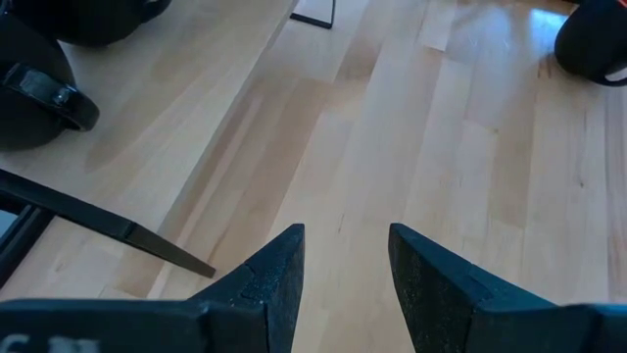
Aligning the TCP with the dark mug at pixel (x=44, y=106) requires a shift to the left.
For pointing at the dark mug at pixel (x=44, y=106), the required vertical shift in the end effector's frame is up.
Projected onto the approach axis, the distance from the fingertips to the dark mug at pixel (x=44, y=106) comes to 98 millimetres.
